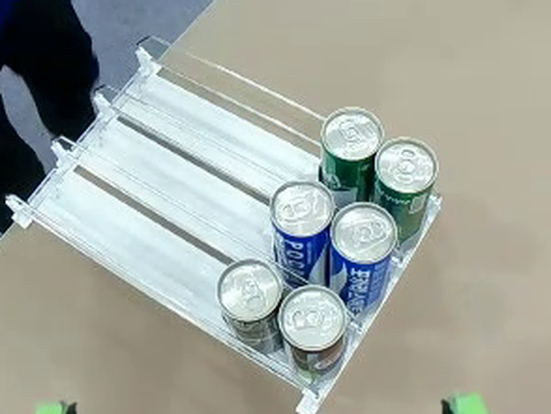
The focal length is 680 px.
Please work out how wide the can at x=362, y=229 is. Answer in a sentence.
To grasp the can at x=362, y=229, the gripper must open about 44 mm.
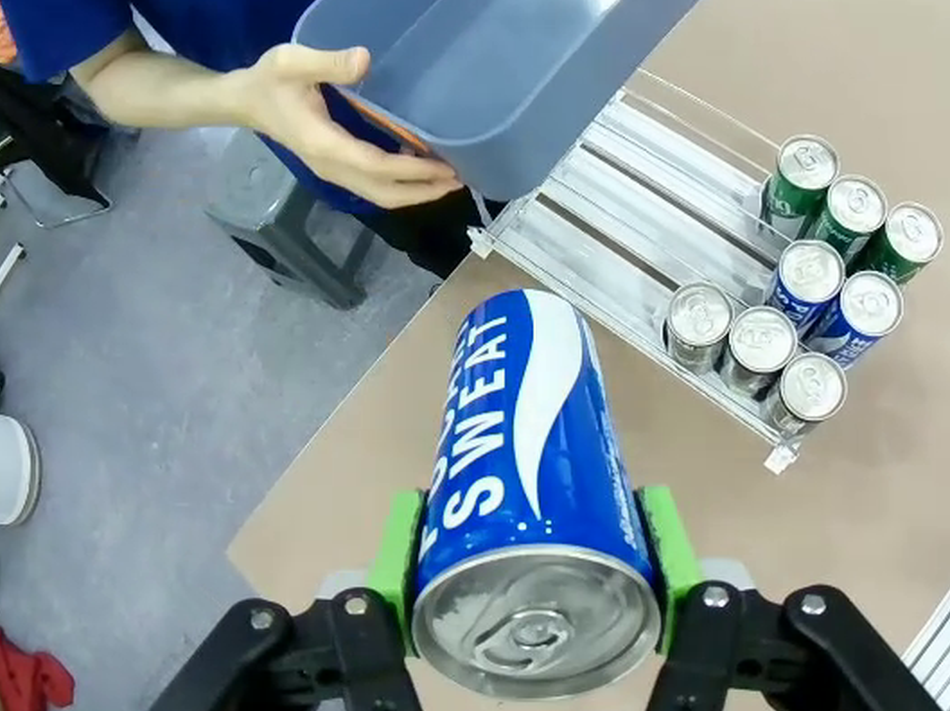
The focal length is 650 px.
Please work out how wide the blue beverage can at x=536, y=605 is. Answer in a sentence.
To grasp the blue beverage can at x=536, y=605, the gripper must open about 43 mm.
